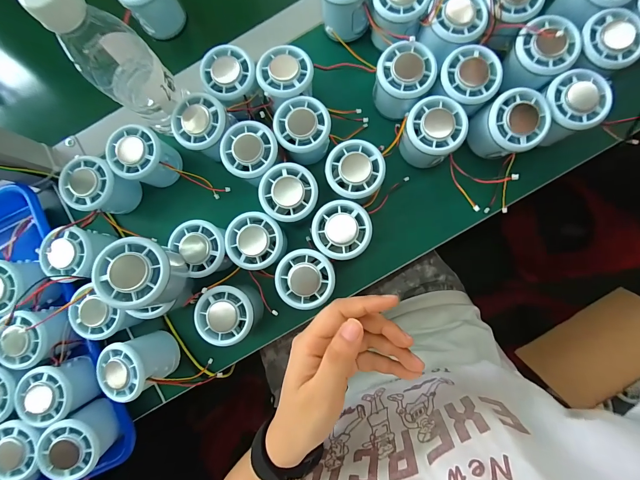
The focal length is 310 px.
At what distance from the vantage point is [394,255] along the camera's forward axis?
0.35 m

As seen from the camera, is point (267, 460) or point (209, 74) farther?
point (209, 74)

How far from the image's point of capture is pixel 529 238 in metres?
0.84

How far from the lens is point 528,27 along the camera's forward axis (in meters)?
0.30

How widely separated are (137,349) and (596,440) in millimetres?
373

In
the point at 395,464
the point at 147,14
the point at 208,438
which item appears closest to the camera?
the point at 395,464

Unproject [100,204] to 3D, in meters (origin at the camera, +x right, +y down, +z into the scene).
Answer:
(-0.230, -0.037, 0.319)

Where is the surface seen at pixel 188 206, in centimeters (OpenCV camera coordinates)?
(-16.0, -4.1, 37.0)

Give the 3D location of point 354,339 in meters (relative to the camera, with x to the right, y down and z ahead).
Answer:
(0.024, 0.068, 0.209)

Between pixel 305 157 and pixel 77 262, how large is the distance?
25.9 centimetres

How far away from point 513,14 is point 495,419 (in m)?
0.37

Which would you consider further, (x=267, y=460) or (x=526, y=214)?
(x=526, y=214)

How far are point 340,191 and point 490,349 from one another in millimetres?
310

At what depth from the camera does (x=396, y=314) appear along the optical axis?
1.467ft

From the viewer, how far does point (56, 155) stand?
1.244 feet

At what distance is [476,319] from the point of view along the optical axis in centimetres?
44.4

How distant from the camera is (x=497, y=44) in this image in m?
0.34

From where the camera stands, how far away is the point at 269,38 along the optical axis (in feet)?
1.20

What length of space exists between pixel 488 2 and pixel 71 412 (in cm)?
57.4

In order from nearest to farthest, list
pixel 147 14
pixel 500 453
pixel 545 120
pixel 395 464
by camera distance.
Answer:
1. pixel 500 453
2. pixel 395 464
3. pixel 545 120
4. pixel 147 14

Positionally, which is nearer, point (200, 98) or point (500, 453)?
point (500, 453)

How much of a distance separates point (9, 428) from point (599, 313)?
2.352 ft

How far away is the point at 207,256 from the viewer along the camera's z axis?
30.4 centimetres
